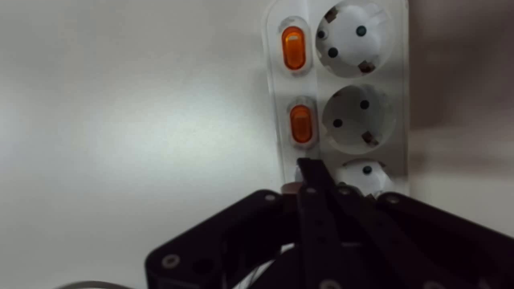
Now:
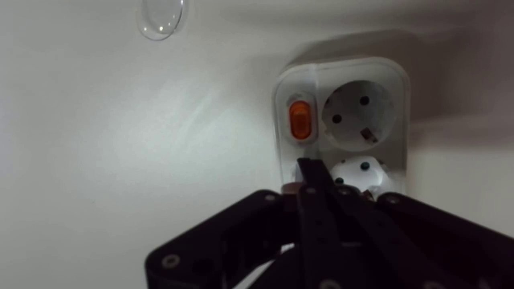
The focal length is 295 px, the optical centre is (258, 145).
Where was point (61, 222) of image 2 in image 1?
[52, 174]
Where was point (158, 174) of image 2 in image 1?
[154, 120]
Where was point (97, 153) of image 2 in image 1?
[92, 96]
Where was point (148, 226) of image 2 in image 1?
[143, 180]
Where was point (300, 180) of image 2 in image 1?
on the gripper
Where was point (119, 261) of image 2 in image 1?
[110, 219]
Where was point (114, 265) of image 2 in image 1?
[106, 224]
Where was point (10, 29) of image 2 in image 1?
out of view
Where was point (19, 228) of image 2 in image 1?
[8, 180]
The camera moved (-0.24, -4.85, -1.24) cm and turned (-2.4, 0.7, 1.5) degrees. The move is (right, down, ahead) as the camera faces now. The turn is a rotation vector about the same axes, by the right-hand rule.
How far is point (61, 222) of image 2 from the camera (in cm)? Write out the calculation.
Match in image 1: (52, 174)
Lens distortion: small
Without the rotation = (52, 174) rotated by (2.4, -0.7, -1.5) degrees = (48, 167)
Disparity in y = 167 - 222 = -55 px
Pixels from centre = 167 - 145 = 22 px
Depth = (focal length × move down - pixels from centre × move ahead) / disparity = (295 × (-4.85) - 22 × (-1.24)) / (-55) = (-1430.75 - (-27.28)) / (-55) = -1403.47 / (-55) = 25.5 cm
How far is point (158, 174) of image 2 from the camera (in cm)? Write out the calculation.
Match in image 1: (154, 120)
Lens distortion: small
Without the rotation = (154, 120) rotated by (2.4, -0.7, -1.5) degrees = (149, 110)
Disparity in y = 110 - 174 = -64 px
Pixels from centre = 110 - 145 = -35 px
Depth = (focal length × move down - pixels from centre × move ahead) / disparity = (295 × (-4.85) - (-35) × (-1.24)) / (-64) = (-1430.75 - 43.4) / (-64) = -1474.15 / (-64) = 23.0 cm
